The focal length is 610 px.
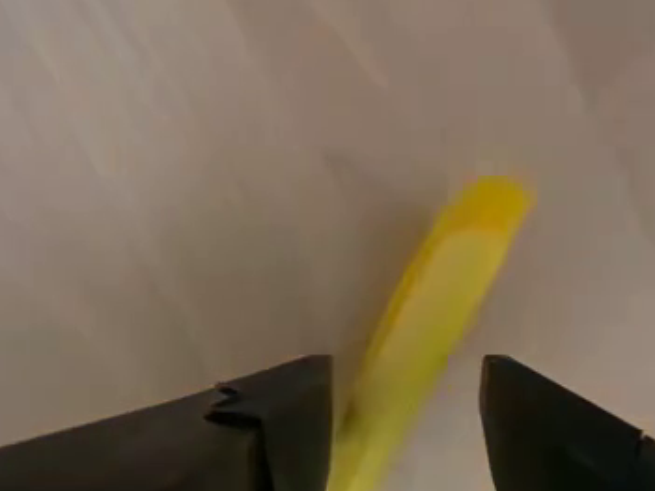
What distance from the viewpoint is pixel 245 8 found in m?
0.100

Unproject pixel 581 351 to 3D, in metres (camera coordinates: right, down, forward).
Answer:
(0.049, 0.021, 0.116)

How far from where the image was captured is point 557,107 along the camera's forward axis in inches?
4.26

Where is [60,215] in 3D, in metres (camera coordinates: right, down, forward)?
(-0.044, -0.005, 0.101)

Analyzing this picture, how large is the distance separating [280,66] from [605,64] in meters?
0.057

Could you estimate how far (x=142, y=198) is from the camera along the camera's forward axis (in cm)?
10.2

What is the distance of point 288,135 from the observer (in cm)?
10.4

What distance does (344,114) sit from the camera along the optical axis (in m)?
0.104

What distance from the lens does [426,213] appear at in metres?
0.108

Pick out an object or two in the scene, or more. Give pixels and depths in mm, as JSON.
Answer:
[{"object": "yellow pencil", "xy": [426, 333], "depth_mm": 107}]

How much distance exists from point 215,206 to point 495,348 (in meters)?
0.058

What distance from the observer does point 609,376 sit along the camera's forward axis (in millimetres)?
117

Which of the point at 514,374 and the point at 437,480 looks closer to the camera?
the point at 514,374

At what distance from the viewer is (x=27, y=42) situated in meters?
0.097

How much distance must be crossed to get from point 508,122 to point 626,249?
0.034 metres

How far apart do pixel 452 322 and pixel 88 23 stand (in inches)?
3.08
